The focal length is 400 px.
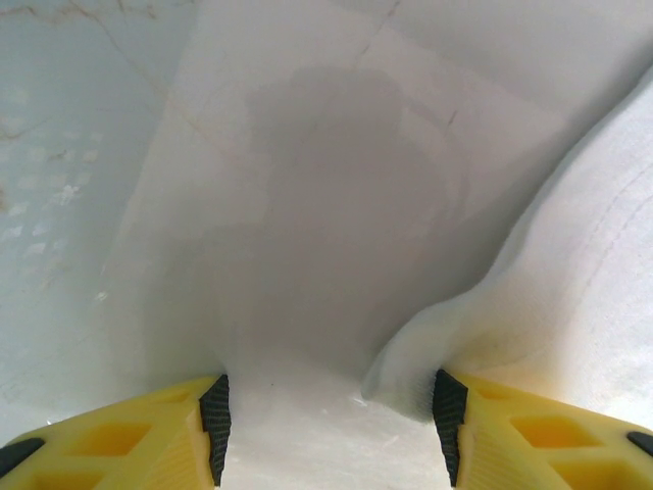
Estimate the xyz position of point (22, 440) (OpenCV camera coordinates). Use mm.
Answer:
(-48, 31, 63)

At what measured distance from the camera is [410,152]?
7.7 centimetres

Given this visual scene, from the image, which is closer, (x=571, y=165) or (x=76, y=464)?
(x=76, y=464)

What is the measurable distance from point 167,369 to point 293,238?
42 millimetres

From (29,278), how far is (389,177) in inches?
3.05

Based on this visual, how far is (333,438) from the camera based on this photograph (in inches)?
3.73

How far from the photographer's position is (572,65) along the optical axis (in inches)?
2.89

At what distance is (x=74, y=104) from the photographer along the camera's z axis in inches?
2.92

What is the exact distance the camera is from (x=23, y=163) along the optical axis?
0.077m

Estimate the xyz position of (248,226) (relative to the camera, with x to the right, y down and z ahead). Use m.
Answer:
(-0.016, -0.004, 0.081)

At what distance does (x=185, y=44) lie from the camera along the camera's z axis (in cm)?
7.2

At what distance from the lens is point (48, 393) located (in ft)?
0.297

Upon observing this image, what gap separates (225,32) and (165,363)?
0.227ft

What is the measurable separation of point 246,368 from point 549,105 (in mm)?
82

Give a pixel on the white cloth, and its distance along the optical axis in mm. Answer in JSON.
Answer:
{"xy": [592, 265], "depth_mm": 84}

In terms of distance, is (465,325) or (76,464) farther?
(465,325)

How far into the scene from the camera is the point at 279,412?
0.304ft
